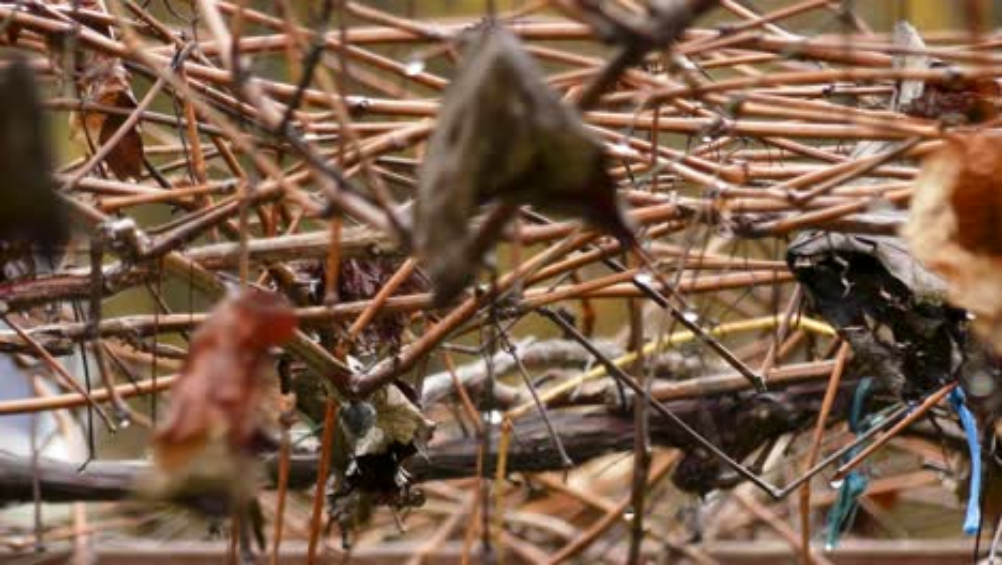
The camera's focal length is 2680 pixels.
### I need the width of the clump of dead leaves at (504, 161). In m, please. Round it.
0.06 m

### how far is it the clump of dead leaves at (504, 161) to the blue plastic tie at (973, 461)
In m, please. Round it.
0.47 m

### Tell me how far into the scene the blue plastic tie at (973, 461) sits, measured from the camera. In m, please. Round it.
1.03 m

